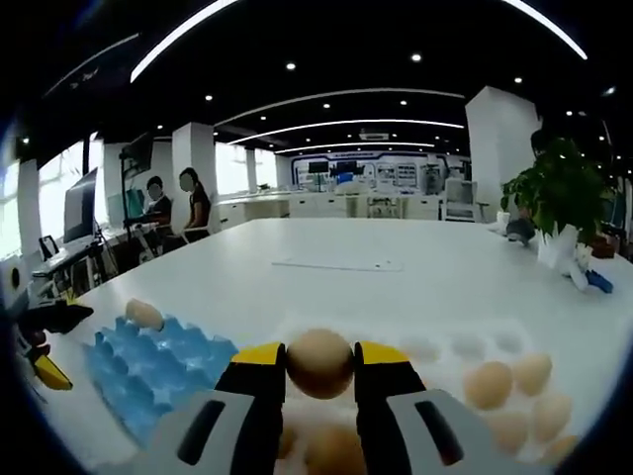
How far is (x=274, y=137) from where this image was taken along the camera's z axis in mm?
5629

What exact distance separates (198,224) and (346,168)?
4672mm

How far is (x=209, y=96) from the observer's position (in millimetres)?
2408

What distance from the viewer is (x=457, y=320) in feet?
0.760

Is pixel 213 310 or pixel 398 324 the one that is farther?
pixel 213 310

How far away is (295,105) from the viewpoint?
4.042 m

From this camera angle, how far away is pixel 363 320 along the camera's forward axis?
0.265 metres

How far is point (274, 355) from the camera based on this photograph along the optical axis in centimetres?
8.8

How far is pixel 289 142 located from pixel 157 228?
16.851 ft

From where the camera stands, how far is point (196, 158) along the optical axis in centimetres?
361.4

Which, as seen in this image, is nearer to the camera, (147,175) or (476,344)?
(476,344)

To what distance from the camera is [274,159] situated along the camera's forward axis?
245.25 inches

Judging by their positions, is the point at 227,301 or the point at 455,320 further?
the point at 227,301

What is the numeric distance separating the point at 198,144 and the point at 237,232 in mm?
4104

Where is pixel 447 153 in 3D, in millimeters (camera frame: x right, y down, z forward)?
(4301, -3100, 5588)

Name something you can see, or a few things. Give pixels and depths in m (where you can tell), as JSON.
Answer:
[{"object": "brown egg", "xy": [320, 363], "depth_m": 0.091}, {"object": "blue egg tray", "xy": [148, 371]}, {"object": "white counter", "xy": [396, 286], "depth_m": 0.348}]

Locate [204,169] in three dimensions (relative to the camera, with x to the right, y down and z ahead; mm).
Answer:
(-2571, -1696, 3923)

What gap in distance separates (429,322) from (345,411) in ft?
0.599
